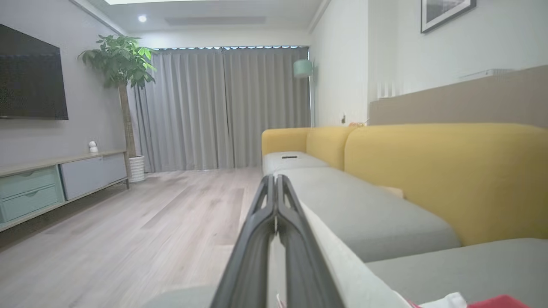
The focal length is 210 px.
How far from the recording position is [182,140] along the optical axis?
3.688 m

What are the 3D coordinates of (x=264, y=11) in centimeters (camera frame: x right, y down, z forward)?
(-13.4, -225.0, 304.5)

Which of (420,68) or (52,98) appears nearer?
(420,68)

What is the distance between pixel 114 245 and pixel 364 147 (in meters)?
1.735

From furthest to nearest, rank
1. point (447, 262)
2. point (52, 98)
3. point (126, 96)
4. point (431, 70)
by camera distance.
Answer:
point (126, 96)
point (52, 98)
point (431, 70)
point (447, 262)

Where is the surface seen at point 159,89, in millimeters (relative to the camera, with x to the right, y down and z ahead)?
(-1963, -1271, 3534)

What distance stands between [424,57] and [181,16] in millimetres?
3249

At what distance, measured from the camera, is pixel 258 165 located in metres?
3.887

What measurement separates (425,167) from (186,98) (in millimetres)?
3643

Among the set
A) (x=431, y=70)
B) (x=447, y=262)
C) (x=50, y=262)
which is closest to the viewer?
(x=447, y=262)

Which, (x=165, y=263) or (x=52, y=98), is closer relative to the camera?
(x=165, y=263)

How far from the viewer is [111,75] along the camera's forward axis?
2592 mm

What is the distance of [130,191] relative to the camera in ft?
8.344

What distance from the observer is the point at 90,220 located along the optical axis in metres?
1.683

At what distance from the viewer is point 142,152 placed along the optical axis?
3.657 metres

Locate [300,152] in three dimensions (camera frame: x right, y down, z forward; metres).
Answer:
(0.321, -0.127, 2.542)

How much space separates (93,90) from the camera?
252.6cm

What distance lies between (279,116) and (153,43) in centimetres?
243.8

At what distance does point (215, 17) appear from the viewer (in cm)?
313.8

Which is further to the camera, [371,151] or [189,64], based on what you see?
[189,64]

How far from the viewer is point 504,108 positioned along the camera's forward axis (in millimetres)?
823

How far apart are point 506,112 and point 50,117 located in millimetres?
3227

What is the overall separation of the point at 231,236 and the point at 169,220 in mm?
628
